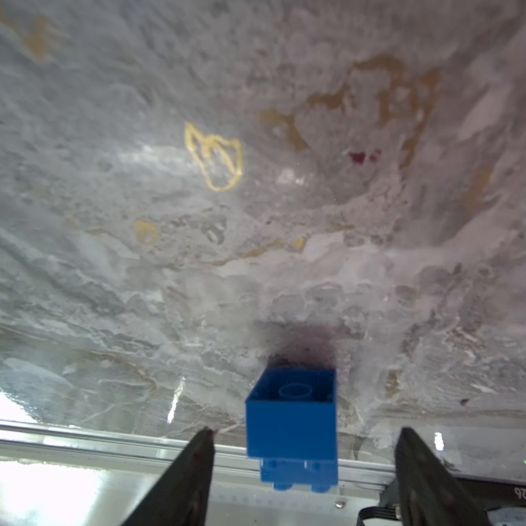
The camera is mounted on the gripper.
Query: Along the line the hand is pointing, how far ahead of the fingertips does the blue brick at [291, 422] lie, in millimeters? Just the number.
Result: 11
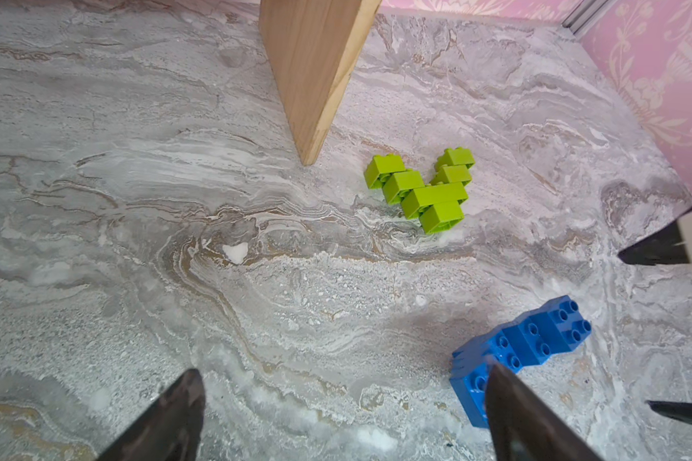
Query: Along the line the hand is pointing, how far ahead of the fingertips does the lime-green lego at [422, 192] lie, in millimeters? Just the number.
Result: 250
